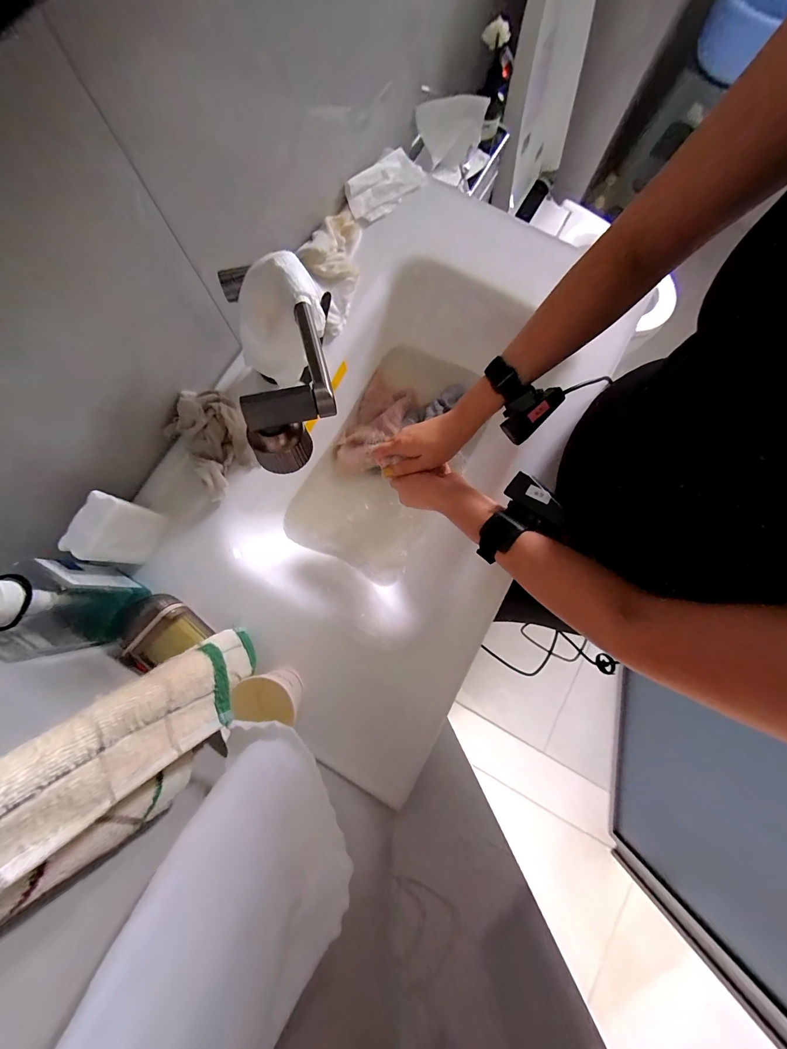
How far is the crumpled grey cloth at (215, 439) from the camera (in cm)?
44.7
